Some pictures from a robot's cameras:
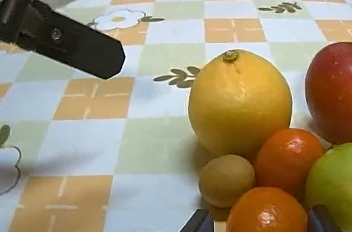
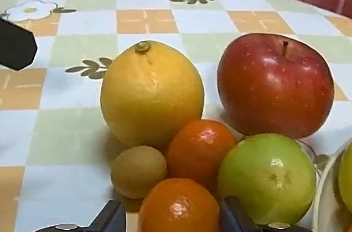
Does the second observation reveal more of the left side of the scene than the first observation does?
no
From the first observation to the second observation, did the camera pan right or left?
right
